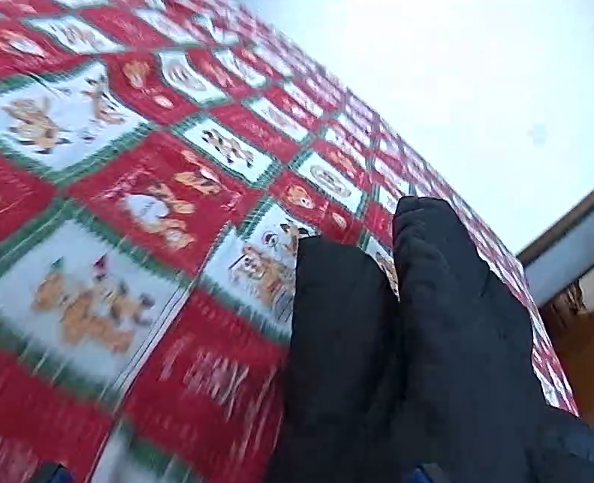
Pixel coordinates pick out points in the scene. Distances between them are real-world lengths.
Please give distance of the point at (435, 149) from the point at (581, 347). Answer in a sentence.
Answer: The point at (435, 149) and the point at (581, 347) are 5.1 ft apart.
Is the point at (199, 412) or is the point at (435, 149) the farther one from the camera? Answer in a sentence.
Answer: For the point at (199, 412) versus the point at (435, 149), the deeper object is the point at (435, 149).
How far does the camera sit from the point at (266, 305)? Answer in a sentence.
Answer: The distance from the camera to the point at (266, 305) is 0.9 ft.
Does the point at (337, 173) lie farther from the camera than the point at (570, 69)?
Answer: No.
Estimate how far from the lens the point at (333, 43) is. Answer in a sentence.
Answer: Relative to the camera, the point at (333, 43) sits at a depth of 6.6 ft.
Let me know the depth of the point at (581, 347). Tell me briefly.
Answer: The depth of the point at (581, 347) is 8.1 ft.
